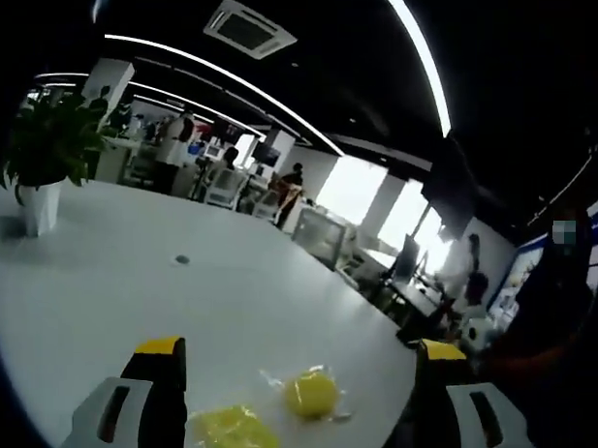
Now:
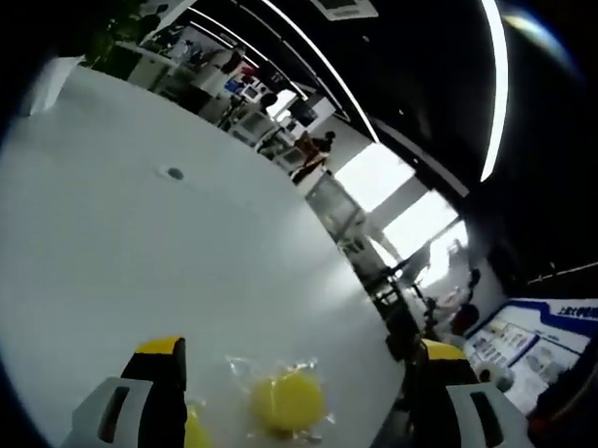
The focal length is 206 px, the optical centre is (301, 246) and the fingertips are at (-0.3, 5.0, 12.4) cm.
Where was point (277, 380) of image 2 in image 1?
[299, 380]
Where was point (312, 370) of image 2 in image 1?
[323, 370]
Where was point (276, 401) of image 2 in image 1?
[301, 394]
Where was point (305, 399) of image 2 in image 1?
[323, 390]
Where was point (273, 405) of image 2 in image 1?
[299, 398]
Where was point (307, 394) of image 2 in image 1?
[324, 387]
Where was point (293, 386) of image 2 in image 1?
[311, 383]
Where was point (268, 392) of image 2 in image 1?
[294, 389]
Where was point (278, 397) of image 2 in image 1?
[302, 391]
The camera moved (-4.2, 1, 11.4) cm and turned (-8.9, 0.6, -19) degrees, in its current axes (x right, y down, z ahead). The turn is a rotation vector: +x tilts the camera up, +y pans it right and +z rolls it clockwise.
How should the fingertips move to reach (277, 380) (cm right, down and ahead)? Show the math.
In image 1: (299, 380)
Lens distortion: too large to triangulate
Estimated depth ~ 18.2 cm
Right of the camera ~ -2.5 cm
Down from the camera ~ 14.2 cm
Offset = (right, down, depth) - fingertips = (-2.5, 14.2, 18.2) - (-0.3, 5.0, 12.4) = (-2.2, 9.2, 5.8) cm
If I closed now, would that point be between the fingertips? no
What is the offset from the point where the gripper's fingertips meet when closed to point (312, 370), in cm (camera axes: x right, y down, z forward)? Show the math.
In image 1: (323, 370)
Lens distortion: too large to triangulate
Estimated depth ~ 27.8 cm
Right of the camera ~ 1.7 cm
Down from the camera ~ 19.3 cm
Offset = (right, down, depth) - fingertips = (1.7, 19.3, 27.8) - (-0.3, 5.0, 12.4) = (2.0, 14.3, 15.4) cm
If I closed now, would that point be between the fingertips? no
